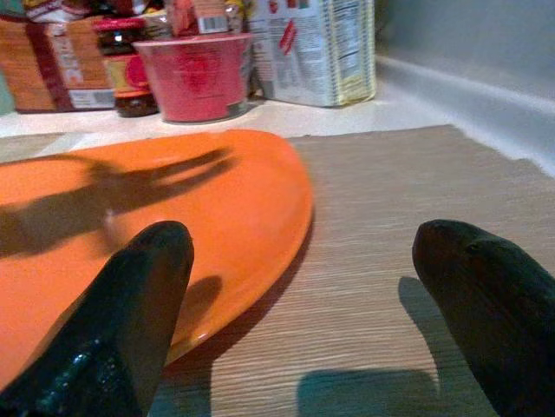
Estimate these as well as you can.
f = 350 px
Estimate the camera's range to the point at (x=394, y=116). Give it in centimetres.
35.2 centimetres
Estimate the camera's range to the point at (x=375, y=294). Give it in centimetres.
13.0 centimetres
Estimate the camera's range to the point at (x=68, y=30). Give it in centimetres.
43.7 centimetres
